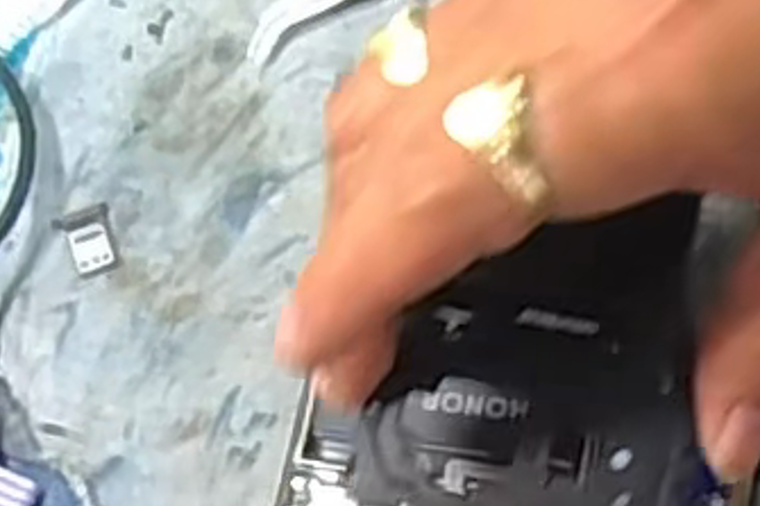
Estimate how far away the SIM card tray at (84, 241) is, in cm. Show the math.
Edge pixels: (79, 210), (103, 275)
True span ≈ 1.8 cm
Span in pixels = √((103 - 79)² + (275 - 210)²) = 69 px
Focal length ≈ 1340 px
Depth = focal length × true span / span in pixels = 1340 × 1.8 / 69 = 35.0 cm
